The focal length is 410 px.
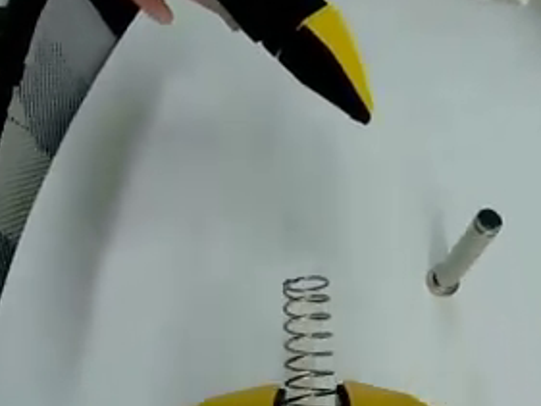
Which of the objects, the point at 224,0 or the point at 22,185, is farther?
the point at 22,185

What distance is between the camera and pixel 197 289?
19.0cm

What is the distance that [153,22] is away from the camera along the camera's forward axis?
34.0cm

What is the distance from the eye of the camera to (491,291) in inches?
7.21

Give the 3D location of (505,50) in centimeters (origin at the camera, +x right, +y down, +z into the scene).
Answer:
(21.7, -14.5, 31.8)

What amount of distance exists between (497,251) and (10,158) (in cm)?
30.6

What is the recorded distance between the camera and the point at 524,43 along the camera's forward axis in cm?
33.0

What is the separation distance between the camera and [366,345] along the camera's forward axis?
0.17 m

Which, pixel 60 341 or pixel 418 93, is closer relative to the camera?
pixel 60 341

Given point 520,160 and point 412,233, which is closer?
point 412,233

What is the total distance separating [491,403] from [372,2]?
355 mm

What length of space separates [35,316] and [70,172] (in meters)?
0.10

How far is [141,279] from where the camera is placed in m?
0.19

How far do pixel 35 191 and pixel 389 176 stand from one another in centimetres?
23.2

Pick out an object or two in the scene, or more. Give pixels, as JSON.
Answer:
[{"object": "spring", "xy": [305, 335]}]

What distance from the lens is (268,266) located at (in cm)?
19.6

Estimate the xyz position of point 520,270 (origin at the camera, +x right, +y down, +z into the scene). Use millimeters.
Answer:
(135, 36, 189)

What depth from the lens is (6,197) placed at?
0.747ft
